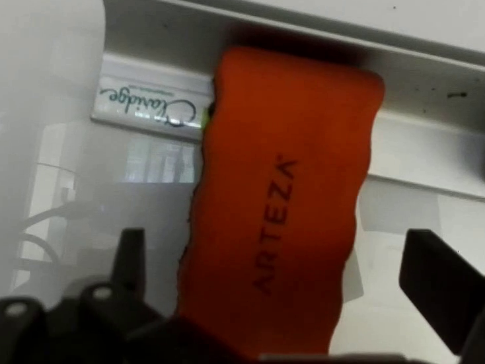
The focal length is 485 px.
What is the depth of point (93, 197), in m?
0.20
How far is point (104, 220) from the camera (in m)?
0.20
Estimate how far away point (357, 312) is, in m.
0.20
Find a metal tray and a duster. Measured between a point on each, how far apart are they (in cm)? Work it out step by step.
Metal tray: at (164, 35), depth ≈ 16.2 cm
Duster: at (283, 152), depth ≈ 14.8 cm
Offset in the image plane ≈ 5.5 cm
Depth offset = 16.2 - 14.8 = 1.4 cm
Straight-line distance = √(offset in the image plane² + depth offset²) = √(5.5² + 1.4²) = 5.7 cm
